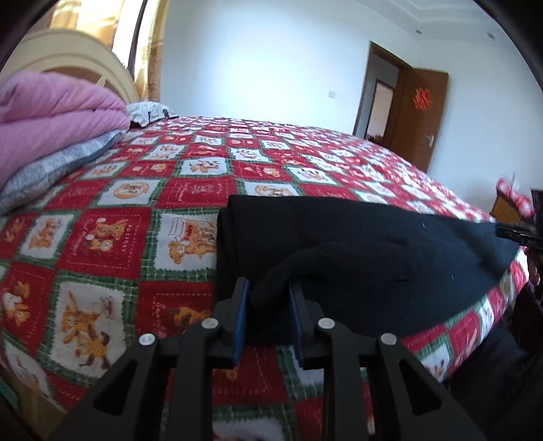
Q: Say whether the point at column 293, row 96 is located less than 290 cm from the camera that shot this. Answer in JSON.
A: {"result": true}
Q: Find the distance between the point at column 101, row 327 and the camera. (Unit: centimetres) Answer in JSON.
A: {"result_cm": 10.2}
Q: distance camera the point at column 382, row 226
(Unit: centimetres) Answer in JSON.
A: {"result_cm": 18.9}
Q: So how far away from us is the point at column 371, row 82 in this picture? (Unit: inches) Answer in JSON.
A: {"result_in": 125.8}
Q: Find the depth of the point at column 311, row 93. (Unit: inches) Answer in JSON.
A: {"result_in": 80.0}
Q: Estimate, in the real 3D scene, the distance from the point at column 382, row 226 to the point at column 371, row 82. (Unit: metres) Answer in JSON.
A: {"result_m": 4.924}
